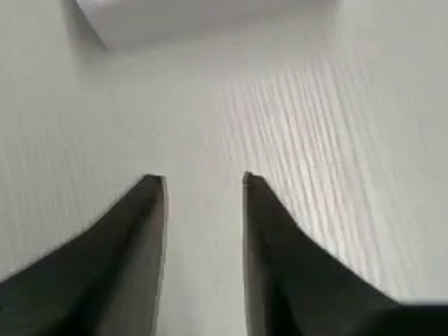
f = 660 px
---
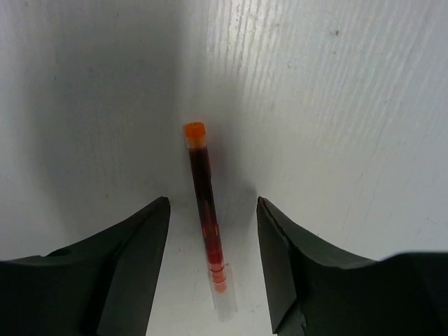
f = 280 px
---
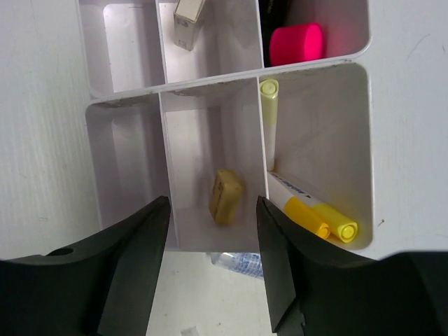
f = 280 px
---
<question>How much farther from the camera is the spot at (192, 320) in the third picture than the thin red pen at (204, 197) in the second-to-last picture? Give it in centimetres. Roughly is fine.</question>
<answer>12 cm.</answer>
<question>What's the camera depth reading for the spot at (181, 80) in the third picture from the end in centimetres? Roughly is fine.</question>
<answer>Roughly 36 cm.</answer>
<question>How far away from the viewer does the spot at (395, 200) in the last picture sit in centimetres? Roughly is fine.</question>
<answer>Roughly 29 cm.</answer>
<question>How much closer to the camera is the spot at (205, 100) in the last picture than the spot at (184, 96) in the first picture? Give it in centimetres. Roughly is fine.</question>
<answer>16 cm.</answer>
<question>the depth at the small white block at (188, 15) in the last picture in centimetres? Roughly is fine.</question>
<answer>Roughly 19 cm.</answer>
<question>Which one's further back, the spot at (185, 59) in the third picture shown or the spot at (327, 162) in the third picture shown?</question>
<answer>The spot at (185, 59) in the third picture shown.</answer>
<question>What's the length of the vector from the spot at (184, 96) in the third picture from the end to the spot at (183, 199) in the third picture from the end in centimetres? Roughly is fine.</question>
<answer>Roughly 6 cm.</answer>
